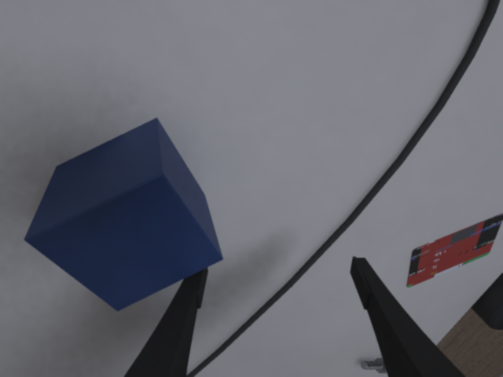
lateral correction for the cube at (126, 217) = Left
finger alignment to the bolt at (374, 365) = Right by 12.0 cm; down by 23.1 cm
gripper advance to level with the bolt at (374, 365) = 10.2 cm
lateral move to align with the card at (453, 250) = Right by 15.8 cm
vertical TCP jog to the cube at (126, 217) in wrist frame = Up by 4.2 cm
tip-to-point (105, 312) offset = Left by 10.1 cm; down by 5.6 cm; forward by 2.0 cm
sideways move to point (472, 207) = Right by 15.6 cm
